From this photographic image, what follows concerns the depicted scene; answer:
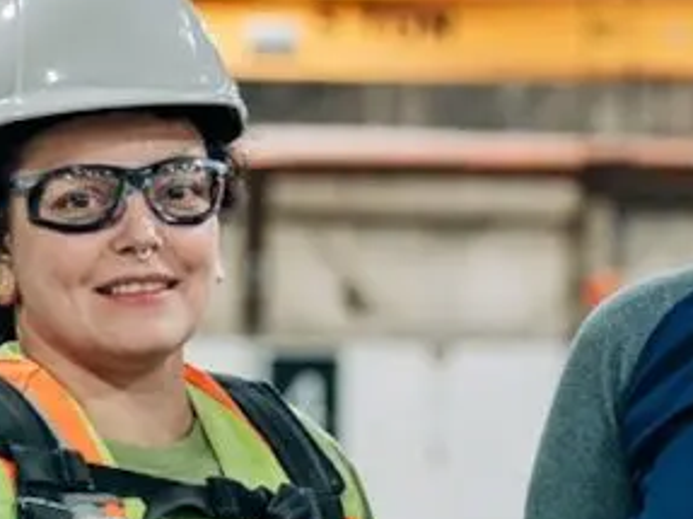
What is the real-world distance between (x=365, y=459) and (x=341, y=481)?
1269 centimetres

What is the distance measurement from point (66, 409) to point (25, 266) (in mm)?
115

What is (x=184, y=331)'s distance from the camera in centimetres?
211

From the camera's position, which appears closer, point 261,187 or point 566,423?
point 566,423

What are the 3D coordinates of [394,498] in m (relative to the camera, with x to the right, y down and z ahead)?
(0.22, 1.12, 14.95)

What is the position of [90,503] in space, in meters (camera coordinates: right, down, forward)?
(-0.16, 0.15, 1.99)

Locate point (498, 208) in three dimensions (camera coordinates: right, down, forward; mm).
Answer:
(869, -294, 18506)

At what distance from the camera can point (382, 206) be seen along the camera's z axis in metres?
18.5

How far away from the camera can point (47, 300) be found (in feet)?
6.86

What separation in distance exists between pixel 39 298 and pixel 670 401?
0.44 m

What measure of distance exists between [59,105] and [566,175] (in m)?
16.6

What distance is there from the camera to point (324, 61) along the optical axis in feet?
49.4

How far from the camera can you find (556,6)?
605 inches

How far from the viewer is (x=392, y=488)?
590 inches

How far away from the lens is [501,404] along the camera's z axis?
15.1 m

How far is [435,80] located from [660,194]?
8.43 ft

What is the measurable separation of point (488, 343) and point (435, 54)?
6.17ft

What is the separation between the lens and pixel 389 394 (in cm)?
1495

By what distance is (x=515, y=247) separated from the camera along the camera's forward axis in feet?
60.8
